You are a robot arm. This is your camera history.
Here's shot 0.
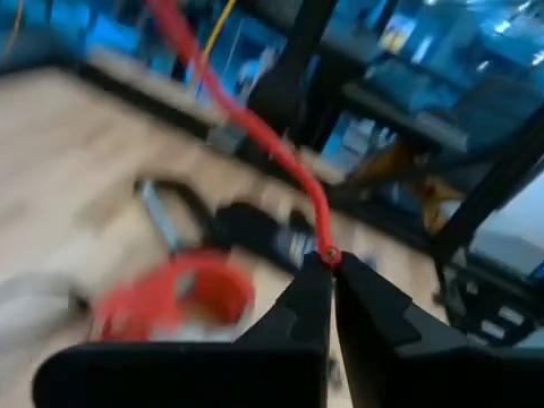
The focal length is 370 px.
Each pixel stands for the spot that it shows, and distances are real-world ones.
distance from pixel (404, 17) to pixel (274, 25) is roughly 242cm
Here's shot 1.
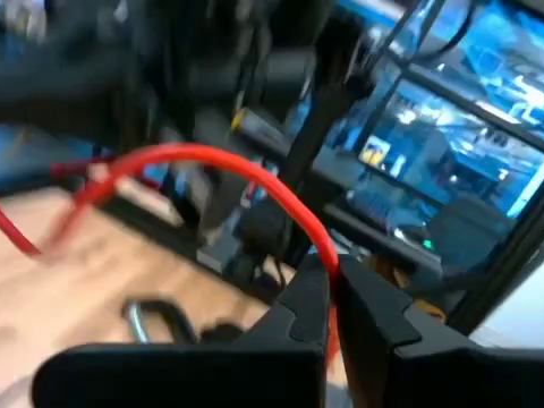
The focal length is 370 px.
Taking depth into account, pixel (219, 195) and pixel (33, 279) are 41cm apart.
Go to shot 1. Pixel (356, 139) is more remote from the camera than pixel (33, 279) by 265cm.
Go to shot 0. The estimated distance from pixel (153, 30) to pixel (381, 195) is 255cm.
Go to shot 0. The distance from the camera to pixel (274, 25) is 88cm.
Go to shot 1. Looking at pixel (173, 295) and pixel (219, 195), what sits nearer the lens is pixel (219, 195).
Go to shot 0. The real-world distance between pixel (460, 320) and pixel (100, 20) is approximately 337cm.
